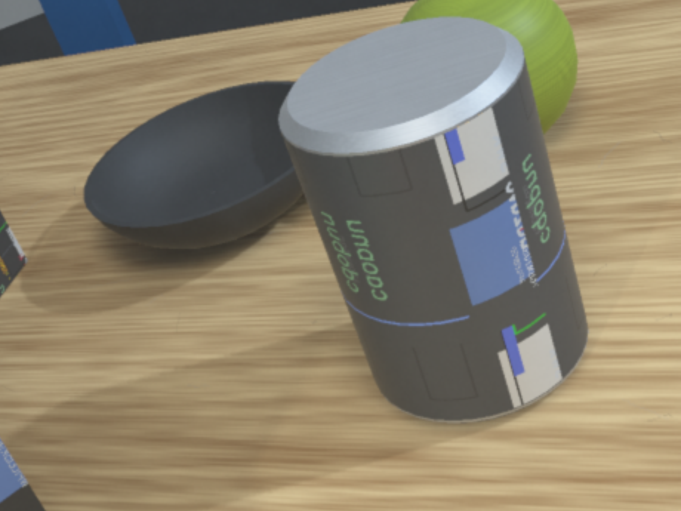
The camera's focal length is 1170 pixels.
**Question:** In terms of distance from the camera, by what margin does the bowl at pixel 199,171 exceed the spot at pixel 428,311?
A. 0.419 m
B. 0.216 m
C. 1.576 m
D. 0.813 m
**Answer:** B. 0.216 m

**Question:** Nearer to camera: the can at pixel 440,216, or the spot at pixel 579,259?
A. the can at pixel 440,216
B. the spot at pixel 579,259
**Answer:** A. the can at pixel 440,216

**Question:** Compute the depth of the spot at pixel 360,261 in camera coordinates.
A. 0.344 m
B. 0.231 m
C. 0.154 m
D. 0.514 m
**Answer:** A. 0.344 m

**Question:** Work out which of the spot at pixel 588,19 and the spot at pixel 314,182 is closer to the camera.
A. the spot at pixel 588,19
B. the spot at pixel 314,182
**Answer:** B. the spot at pixel 314,182

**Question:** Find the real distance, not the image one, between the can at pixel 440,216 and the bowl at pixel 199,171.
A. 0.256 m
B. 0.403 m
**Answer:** A. 0.256 m

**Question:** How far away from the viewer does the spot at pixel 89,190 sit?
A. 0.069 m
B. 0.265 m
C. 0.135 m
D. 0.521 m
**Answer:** D. 0.521 m

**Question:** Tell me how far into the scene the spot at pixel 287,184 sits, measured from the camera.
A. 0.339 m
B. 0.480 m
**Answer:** B. 0.480 m

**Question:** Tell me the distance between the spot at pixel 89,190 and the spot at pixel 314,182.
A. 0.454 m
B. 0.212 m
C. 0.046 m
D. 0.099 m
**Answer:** B. 0.212 m

